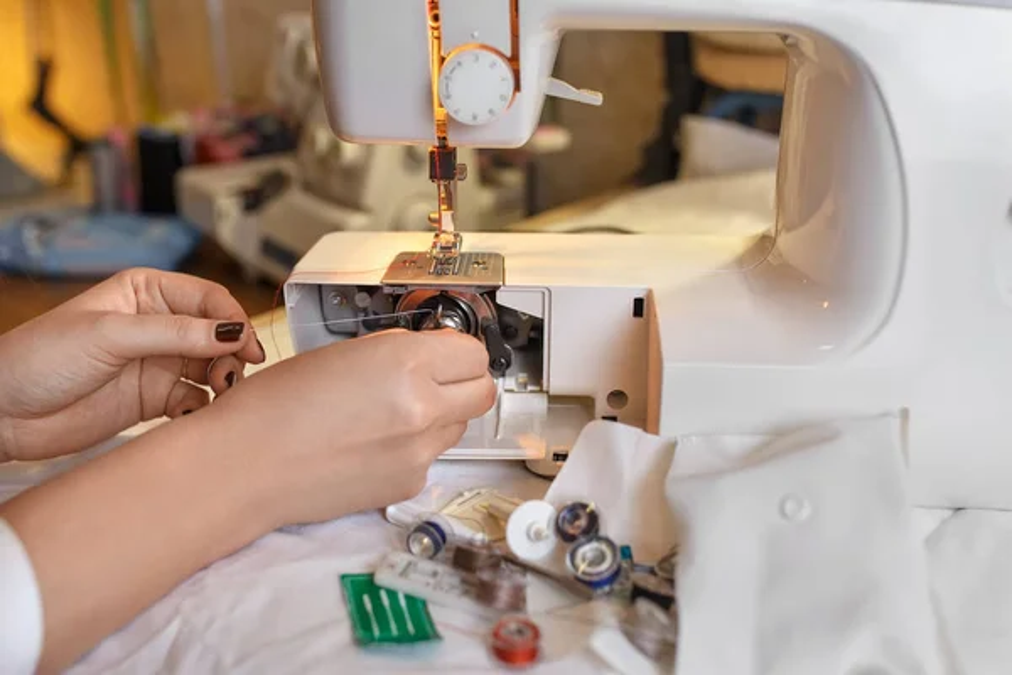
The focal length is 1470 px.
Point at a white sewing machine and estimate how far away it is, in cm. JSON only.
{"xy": [328, 179], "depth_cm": 152.8}
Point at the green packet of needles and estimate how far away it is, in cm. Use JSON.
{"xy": [385, 613], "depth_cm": 55.1}
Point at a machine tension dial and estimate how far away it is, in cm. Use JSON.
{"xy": [476, 85], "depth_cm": 62.7}
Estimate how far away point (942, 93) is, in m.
0.610
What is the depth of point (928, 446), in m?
0.629
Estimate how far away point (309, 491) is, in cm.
58.0
